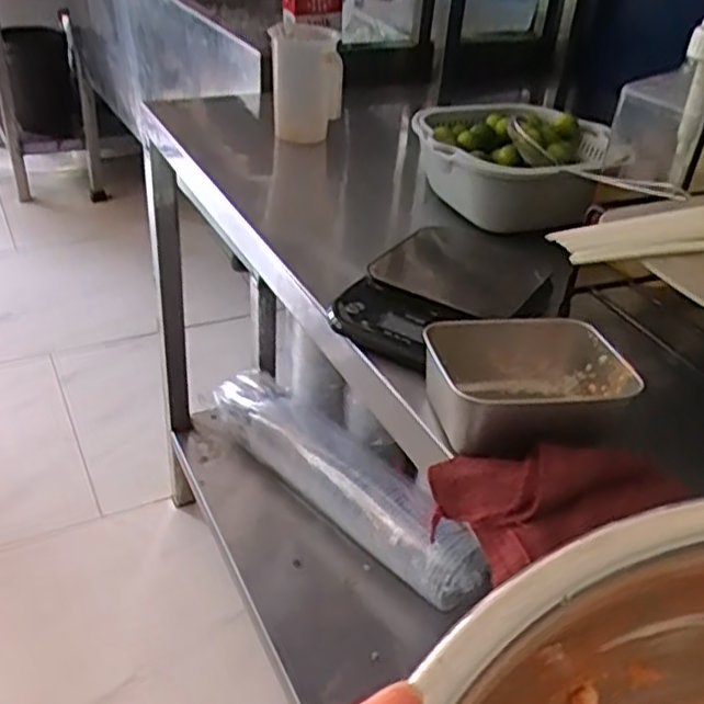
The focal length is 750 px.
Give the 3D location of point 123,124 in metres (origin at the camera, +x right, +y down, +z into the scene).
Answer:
(-0.720, -0.716, 2.371)

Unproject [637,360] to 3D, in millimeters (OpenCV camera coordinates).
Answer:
(292, 8, 770)

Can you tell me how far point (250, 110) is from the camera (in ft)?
3.69

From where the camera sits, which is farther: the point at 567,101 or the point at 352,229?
the point at 352,229

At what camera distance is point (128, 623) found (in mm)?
1254

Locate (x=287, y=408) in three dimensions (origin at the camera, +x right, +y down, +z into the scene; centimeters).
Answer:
(-11.3, 10.0, 132.8)

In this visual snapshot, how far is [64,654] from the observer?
122.9 cm

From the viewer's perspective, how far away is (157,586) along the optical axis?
131.1 centimetres

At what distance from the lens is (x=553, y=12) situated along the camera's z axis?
4.489ft

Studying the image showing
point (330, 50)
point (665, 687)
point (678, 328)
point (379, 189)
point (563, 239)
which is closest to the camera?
point (665, 687)

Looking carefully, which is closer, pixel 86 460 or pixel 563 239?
pixel 563 239

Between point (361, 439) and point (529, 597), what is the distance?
1.06m

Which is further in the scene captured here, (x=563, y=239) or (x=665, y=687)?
(x=563, y=239)

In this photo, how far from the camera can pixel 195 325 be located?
187.8 cm

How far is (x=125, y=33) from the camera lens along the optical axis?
6.925 ft

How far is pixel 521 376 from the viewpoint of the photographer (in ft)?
1.88

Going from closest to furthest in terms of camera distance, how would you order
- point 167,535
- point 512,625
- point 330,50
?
point 512,625 → point 330,50 → point 167,535

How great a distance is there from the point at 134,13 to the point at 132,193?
2.168ft

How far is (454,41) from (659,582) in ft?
3.99

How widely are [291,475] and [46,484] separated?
57.1cm

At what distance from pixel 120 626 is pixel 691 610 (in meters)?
1.20

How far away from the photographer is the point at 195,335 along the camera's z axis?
1.86 meters

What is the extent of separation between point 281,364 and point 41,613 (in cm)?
59.1
